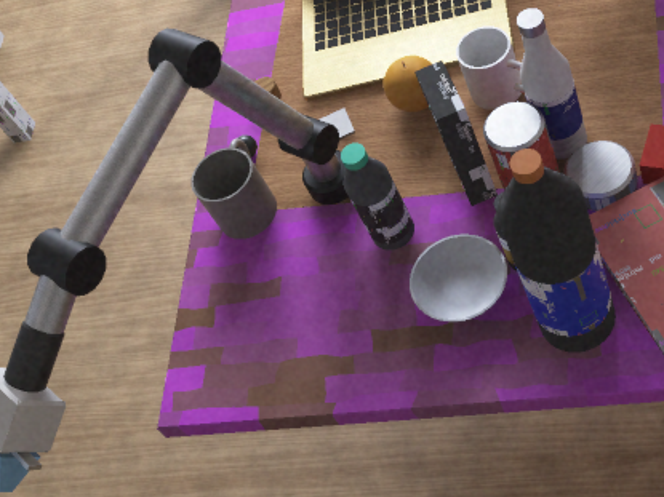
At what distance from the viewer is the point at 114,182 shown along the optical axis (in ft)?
3.91

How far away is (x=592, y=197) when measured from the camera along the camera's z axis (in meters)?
1.38

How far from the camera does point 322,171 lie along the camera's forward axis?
1.50 meters

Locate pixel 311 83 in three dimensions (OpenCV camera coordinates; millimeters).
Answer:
(-30, -234, 1652)

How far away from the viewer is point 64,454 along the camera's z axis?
7.563 feet

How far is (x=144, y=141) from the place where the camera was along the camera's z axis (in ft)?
3.95

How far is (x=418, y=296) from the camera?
1.40m

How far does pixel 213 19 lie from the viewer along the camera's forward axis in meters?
2.84

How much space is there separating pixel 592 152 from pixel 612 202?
0.07 m

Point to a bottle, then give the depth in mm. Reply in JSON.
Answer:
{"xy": [556, 254], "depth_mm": 1147}

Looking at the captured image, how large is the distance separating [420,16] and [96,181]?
25.34 inches

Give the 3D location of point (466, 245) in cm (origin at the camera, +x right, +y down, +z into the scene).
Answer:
(16.3, -0.4, 141.4)

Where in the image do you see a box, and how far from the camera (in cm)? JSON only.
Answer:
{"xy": [456, 131], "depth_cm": 134.8}

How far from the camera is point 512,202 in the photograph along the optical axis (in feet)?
3.69
